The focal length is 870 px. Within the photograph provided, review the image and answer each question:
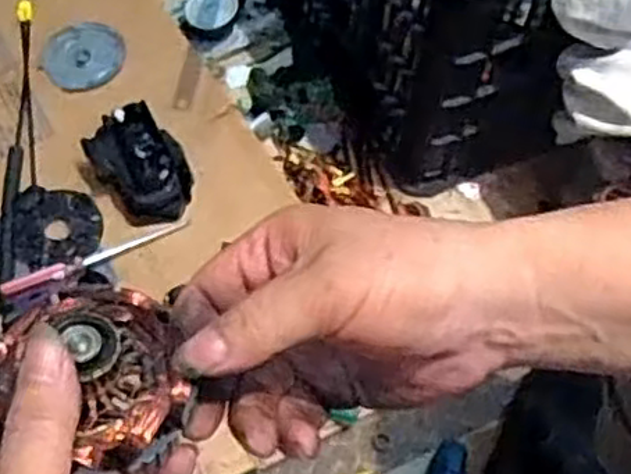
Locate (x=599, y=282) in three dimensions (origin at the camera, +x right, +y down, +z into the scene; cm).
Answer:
(9.9, 1.6, 32.0)

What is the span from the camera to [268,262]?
1.081 ft

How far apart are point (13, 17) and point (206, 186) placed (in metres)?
0.363

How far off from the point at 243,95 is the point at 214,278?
71.1 centimetres

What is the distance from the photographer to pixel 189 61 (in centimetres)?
104.3

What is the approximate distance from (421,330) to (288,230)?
2.55 inches

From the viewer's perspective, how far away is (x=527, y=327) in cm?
32.1

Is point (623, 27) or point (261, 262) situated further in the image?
point (623, 27)

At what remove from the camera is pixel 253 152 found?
0.954 metres

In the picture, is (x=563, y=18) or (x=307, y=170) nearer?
(x=563, y=18)

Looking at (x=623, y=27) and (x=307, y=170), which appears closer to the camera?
(x=623, y=27)

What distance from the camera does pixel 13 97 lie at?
0.998m

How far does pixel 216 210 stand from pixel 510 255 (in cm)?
61.8

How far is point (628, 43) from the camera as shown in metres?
0.794

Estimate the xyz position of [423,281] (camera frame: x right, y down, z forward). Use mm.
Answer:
(36, 15, 301)

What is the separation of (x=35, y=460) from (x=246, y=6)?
897mm

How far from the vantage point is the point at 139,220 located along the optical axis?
88.8 cm

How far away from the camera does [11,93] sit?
3.282ft

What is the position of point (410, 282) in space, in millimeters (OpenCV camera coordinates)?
(32, 16, 300)

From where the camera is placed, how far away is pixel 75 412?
268mm

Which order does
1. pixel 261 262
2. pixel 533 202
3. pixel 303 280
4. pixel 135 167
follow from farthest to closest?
pixel 533 202
pixel 135 167
pixel 261 262
pixel 303 280

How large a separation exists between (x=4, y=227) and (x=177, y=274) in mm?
186

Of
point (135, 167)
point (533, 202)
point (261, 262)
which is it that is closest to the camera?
point (261, 262)
